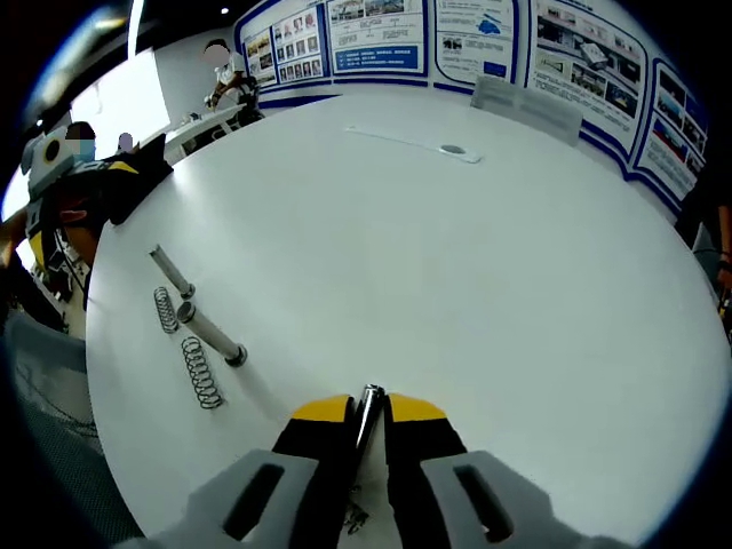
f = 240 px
[request] How much more depth does the point at column 492, row 117 have than the point at column 200, row 343?
[reply] approximately 43.5 centimeters
[request] How far away from the viewer does the pin at column 366, row 415 sit?
[reply] approximately 10.8 centimeters
[request] So is the point at column 276, row 189 further from the camera than 21 centimeters, would you say? Write 1 for yes and 0 for no.
[reply] 1
[request] Please estimate how far the point at column 200, row 343 lies from the pin at column 366, row 415.
[reply] approximately 13.0 centimeters
[request] Report the depth value at the point at column 547, row 428.
[reply] approximately 9.6 centimeters
[request] the depth at the point at column 296, row 308?
[reply] approximately 16.0 centimeters
[request] How much distance separates the camera from the point at column 402, row 261?
[reply] approximately 18.2 centimeters
